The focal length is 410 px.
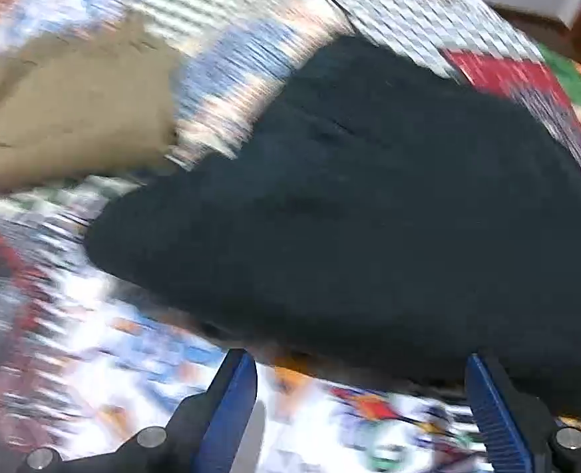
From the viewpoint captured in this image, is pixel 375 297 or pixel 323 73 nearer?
pixel 375 297

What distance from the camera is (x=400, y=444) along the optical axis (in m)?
0.132

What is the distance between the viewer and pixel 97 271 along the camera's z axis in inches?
8.98

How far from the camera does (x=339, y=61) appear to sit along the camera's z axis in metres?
0.249

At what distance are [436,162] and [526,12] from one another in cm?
224.6

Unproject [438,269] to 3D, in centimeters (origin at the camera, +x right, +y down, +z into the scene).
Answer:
(5.5, 1.2, 14.6)

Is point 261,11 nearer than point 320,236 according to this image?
No

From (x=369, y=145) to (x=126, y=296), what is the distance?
0.474 feet

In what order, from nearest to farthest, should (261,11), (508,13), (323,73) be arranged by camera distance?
(323,73)
(261,11)
(508,13)

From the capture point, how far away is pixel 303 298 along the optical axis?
0.465 ft

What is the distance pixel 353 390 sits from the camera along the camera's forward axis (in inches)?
5.88

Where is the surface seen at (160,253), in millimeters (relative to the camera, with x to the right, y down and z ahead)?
(-52, 6, 157)

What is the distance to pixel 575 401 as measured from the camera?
12.6 centimetres

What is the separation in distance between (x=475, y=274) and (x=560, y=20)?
2465 millimetres

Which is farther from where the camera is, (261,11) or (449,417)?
(261,11)

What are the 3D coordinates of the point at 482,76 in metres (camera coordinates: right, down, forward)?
(0.178, -0.156, 0.339)

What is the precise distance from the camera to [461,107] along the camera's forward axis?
218 millimetres

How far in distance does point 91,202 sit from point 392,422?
226 mm

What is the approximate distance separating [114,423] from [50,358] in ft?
0.197

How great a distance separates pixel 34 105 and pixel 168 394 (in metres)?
0.256

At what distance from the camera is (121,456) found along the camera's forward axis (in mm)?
69

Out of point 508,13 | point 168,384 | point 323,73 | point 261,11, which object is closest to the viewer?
point 168,384

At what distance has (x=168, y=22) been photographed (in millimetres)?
425
